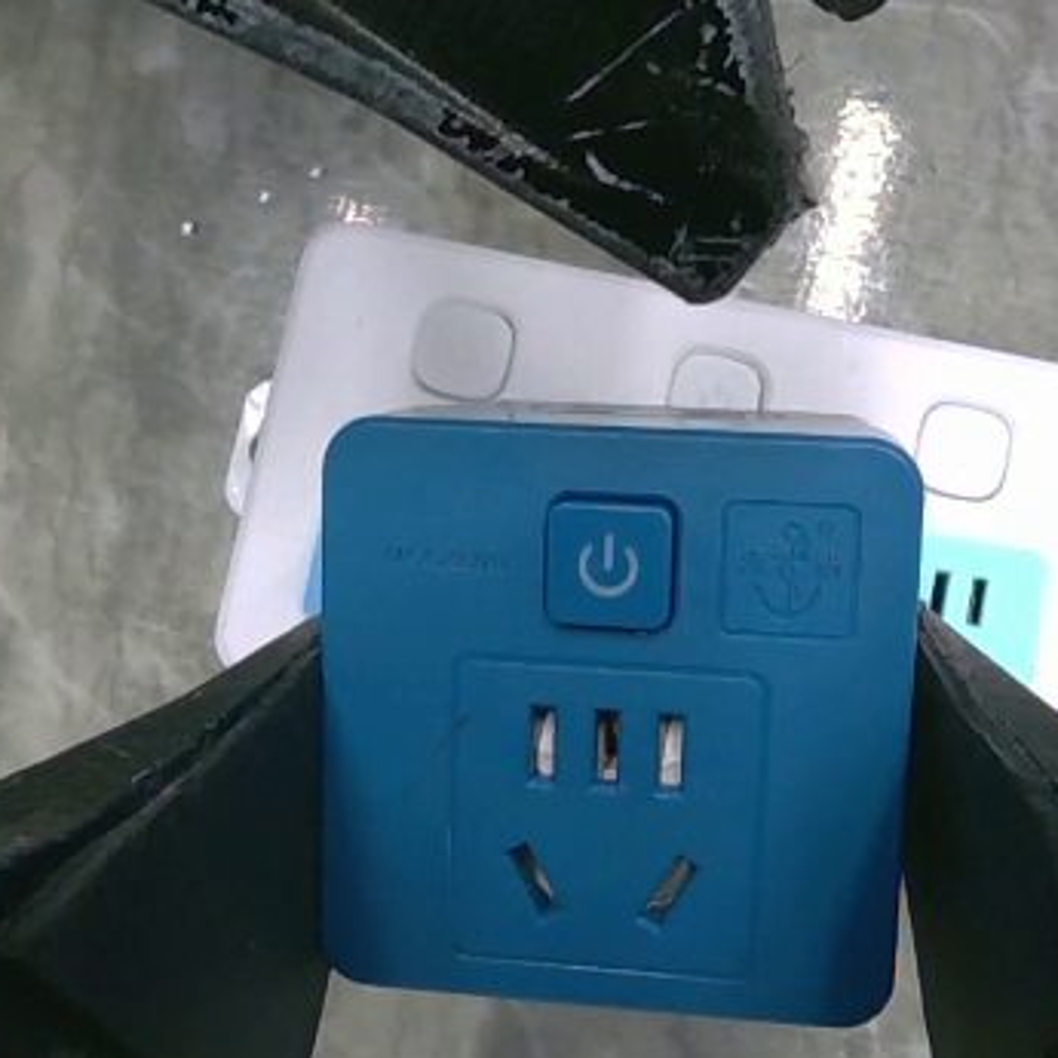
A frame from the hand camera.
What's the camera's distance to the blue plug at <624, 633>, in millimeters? 116 mm.
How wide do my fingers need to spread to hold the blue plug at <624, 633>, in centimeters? It's about 5.7 cm across.
